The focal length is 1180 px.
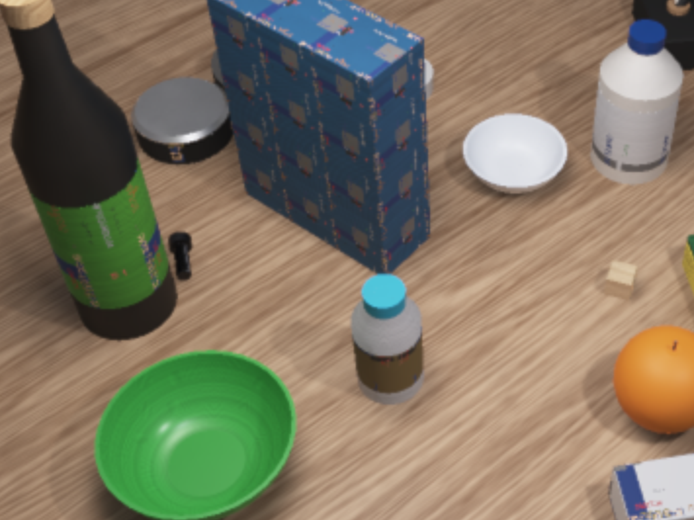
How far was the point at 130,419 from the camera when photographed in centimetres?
86.1

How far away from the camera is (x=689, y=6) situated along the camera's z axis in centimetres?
109.3

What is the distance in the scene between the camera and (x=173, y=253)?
991mm

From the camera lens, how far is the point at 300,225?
1.003 meters

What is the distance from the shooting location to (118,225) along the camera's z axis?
0.852 m

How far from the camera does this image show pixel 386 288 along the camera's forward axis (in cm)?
82.0

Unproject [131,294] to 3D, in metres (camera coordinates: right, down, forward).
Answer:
(-0.157, 0.025, 0.905)

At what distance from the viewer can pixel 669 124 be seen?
96.7 centimetres

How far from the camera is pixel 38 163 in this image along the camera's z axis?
80.1cm
